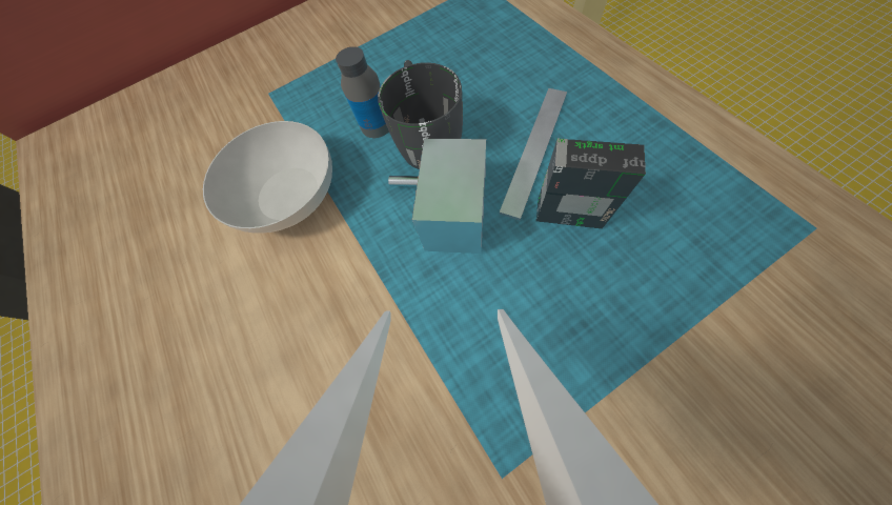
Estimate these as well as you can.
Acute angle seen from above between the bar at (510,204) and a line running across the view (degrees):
67°
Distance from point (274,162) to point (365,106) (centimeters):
14.0 cm
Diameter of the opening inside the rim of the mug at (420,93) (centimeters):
8.3 cm
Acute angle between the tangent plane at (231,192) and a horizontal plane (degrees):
48°
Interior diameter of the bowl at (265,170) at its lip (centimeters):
13.9 cm
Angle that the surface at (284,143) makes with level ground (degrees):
51°
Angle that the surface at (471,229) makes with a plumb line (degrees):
0°
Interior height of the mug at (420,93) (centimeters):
7.7 cm
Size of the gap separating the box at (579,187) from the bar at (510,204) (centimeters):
1.0 cm
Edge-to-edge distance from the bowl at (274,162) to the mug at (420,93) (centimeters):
7.1 cm
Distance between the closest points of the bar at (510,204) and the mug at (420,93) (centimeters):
7.3 cm
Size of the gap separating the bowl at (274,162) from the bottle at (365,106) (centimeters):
5.1 cm
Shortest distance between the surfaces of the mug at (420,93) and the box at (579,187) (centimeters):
10.5 cm
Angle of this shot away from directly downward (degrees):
23°
